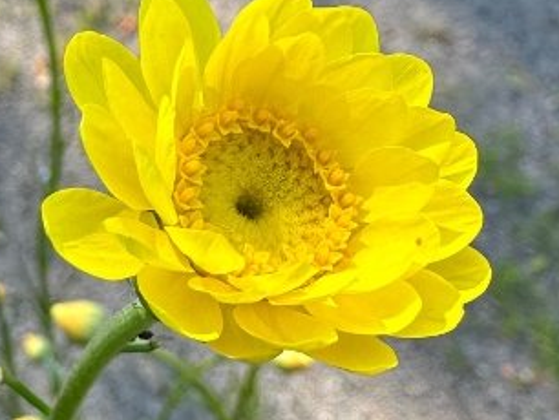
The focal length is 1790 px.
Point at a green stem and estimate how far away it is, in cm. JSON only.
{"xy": [50, 35], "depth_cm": 31.4}
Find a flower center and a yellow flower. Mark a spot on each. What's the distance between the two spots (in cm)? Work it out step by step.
Flower center: at (265, 189), depth ≈ 27.3 cm
Yellow flower: at (273, 179), depth ≈ 27.4 cm
Difference across the image ≈ 0.2 cm
Depth difference = 27.4 - 27.3 = 0.1 cm
Total distance = √(difference across the image² + depth difference²) = √(0.2² + 0.1²) = 0.2 cm
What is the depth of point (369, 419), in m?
0.47
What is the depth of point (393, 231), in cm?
26.4
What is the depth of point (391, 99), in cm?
26.7
